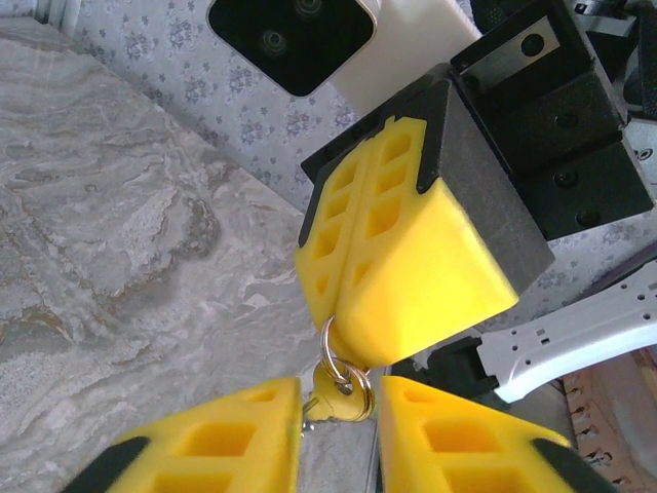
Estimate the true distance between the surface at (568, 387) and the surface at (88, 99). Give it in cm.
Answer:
Around 98.1 centimetres
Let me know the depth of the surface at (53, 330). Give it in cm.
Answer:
Around 34.7 centimetres
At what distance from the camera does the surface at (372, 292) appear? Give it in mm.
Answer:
Around 83 millimetres
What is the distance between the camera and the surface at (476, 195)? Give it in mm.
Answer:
Around 92 millimetres
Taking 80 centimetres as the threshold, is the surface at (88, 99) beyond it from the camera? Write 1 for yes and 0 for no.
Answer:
0
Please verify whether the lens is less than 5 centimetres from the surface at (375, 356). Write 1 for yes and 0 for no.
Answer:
0
